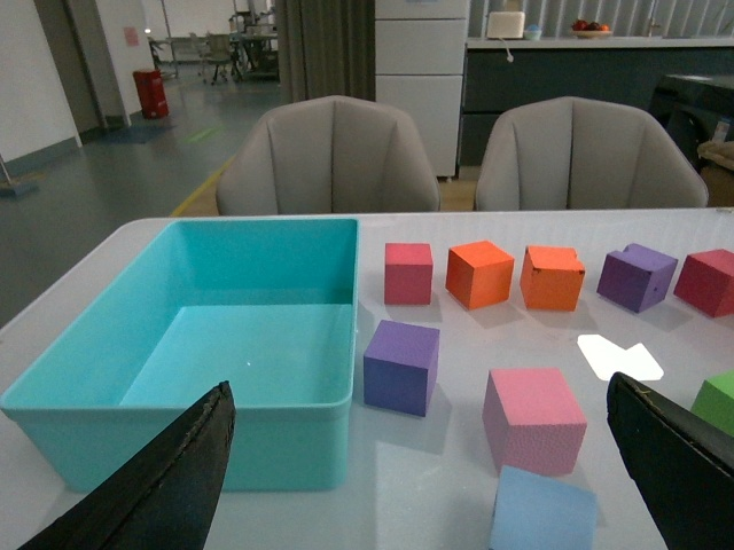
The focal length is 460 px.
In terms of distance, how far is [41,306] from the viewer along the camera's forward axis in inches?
23.43

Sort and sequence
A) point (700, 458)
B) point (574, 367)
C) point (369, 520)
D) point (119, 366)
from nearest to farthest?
point (700, 458), point (369, 520), point (119, 366), point (574, 367)

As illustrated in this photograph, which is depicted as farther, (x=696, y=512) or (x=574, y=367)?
(x=574, y=367)

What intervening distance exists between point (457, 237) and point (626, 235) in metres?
0.290

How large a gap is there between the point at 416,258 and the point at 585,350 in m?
0.217

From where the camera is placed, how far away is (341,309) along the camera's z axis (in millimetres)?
575

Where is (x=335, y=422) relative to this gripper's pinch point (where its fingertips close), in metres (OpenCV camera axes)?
(-0.029, 0.072, 0.202)

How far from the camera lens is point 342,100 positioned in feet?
3.439

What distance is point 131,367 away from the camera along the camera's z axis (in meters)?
0.460

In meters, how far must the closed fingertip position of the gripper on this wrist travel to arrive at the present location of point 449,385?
0.373

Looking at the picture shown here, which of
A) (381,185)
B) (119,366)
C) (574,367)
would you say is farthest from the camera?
(381,185)

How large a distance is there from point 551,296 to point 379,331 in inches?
9.80

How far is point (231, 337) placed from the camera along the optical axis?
527 millimetres

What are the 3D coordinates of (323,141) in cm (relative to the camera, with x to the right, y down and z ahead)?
(-9.7, -31.9, 104.0)

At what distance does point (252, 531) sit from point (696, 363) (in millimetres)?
469

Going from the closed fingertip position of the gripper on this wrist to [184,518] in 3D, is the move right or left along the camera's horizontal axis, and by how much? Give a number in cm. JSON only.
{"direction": "left", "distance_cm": 4.0}

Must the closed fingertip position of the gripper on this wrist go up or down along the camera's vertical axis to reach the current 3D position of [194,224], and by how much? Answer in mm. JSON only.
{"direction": "up", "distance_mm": 93}

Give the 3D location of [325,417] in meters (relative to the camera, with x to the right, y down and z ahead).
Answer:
(-0.027, 0.089, 0.298)

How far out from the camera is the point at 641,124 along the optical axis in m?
1.013

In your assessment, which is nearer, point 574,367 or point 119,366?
point 119,366

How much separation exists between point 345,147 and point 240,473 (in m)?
0.830

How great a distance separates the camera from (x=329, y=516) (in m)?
0.338

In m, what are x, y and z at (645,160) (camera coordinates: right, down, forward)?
(0.608, -0.264, 0.990)

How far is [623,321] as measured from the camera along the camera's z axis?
54.9 centimetres

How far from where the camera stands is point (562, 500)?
0.280 metres

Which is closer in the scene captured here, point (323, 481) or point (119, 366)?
point (323, 481)

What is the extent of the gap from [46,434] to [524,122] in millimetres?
1030
